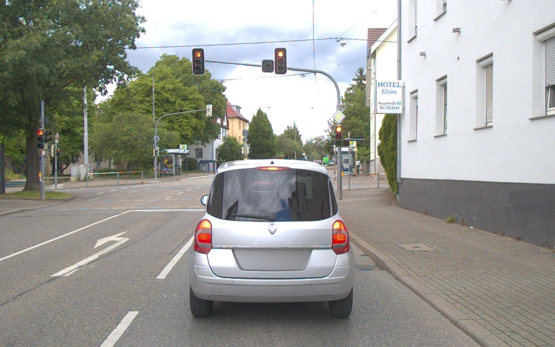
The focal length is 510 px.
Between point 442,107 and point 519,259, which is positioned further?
point 442,107

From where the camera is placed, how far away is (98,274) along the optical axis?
23.3 feet

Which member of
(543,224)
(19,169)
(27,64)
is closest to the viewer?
(543,224)

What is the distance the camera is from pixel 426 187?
14287 mm

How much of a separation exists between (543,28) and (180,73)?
63.1 m

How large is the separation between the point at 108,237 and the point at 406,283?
675 cm

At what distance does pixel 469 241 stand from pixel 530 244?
102 cm

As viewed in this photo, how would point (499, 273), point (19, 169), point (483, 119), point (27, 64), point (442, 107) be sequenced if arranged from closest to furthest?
point (499, 273)
point (483, 119)
point (442, 107)
point (27, 64)
point (19, 169)

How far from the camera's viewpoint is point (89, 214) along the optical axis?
16.1m

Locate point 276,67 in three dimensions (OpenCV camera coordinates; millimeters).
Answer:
(-33, -4238, 21238)

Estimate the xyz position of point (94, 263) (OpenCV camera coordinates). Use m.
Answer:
(-2.79, 1.31, 7.78)

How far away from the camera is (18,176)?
45047mm

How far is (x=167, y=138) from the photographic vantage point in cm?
5054

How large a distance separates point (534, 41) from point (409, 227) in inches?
177

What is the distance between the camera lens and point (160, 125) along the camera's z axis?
52.4 m

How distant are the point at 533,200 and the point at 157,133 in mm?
44180

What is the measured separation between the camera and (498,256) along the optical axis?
7.84 meters

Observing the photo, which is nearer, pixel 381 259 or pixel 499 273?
pixel 499 273

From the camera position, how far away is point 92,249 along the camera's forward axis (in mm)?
9351

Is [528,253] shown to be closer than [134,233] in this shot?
Yes

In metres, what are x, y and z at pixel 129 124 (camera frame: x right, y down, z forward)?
(-14.67, -4.68, 50.41)

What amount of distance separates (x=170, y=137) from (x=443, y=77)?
42.0m

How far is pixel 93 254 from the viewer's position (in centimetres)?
869
